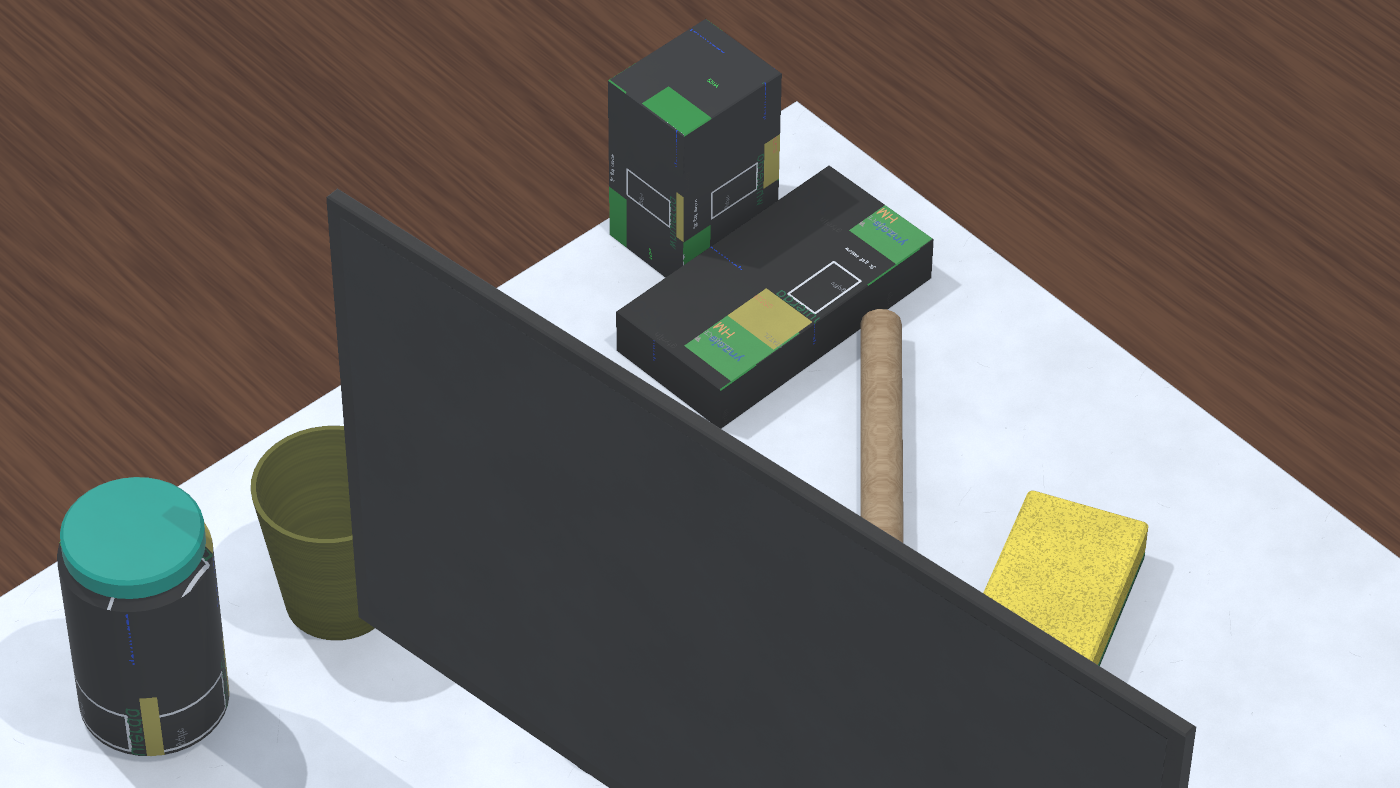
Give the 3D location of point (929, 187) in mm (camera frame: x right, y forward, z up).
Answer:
(199, 3853, 179)

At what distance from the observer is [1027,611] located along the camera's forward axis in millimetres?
2522

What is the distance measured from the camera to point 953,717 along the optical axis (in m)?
2.06

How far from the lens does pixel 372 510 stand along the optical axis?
7.625 ft

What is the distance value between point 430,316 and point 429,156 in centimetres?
171.7

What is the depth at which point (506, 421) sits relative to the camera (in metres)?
2.18

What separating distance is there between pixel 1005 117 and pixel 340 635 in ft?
4.93

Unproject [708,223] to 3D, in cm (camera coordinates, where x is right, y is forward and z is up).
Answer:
(0.5, 271.0, 10.4)

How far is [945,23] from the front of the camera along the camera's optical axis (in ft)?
13.11

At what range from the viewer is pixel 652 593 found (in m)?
2.18

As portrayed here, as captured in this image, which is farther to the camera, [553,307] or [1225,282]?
[1225,282]

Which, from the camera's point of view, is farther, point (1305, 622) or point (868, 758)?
point (1305, 622)

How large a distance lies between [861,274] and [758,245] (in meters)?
0.07

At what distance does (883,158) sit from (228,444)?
25.36 inches

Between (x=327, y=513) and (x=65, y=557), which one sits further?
(x=327, y=513)

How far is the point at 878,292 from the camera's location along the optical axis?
270.3 cm

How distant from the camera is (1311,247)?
3806 millimetres
